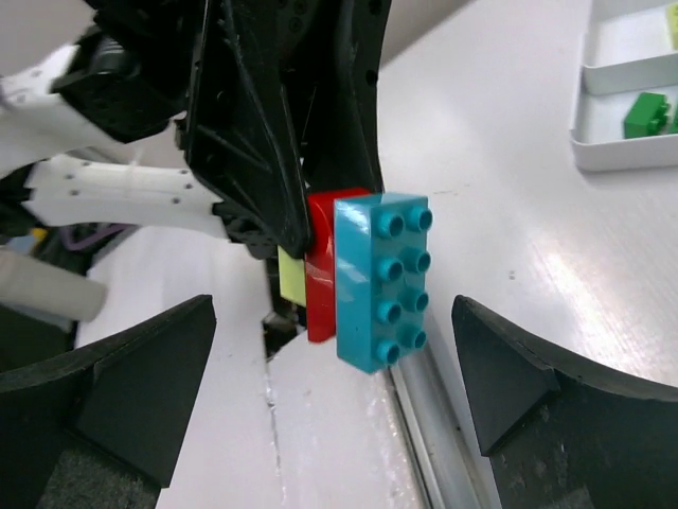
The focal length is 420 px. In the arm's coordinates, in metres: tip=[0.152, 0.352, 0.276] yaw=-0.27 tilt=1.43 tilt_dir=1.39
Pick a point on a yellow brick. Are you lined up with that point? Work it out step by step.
Yellow brick: pixel (292, 281)
Spot straight below the gripper: (341, 310)
Gap right in the picture ≈ -0.025 m
Gap up in the picture ≈ 0.020 m
Picture right, in the arm's axes = (cos(yaw), sin(yaw)) = (cos(-0.27), sin(-0.27)) = (0.964, -0.267)
Picture up, in the arm's axes = (-sin(yaw), cos(yaw)) = (0.267, 0.964)
Move = gap right · picture right + gap up · picture up = -0.025 · (0.964, -0.267) + 0.020 · (0.267, 0.964) = (-0.019, 0.026) m
Target = tip + move = (0.152, 0.352) + (-0.019, 0.026) = (0.133, 0.378) m
Distance to move = √((-0.019)² + 0.026²) = 0.032 m
Lined up (within 0.02 m)? 0.032 ≥ 0.02, so no
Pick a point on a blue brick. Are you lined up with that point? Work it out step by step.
Blue brick: pixel (382, 259)
Spot straight below the gripper: (341, 310)
Gap right in the picture ≈ 0.022 m
Gap up in the picture ≈ 0.012 m
Picture right, in the arm's axes = (cos(yaw), sin(yaw)) = (cos(-0.27), sin(-0.27)) = (0.964, -0.267)
Picture up, in the arm's axes = (-sin(yaw), cos(yaw)) = (0.267, 0.964)
Move = gap right · picture right + gap up · picture up = 0.022 · (0.964, -0.267) + 0.012 · (0.267, 0.964) = (0.024, 0.006) m
Target = tip + move = (0.152, 0.352) + (0.024, 0.006) = (0.176, 0.358) m
Distance to move = √(0.024² + 0.006²) = 0.025 m
Lined up (within 0.02 m)? 0.025 ≥ 0.02, so no
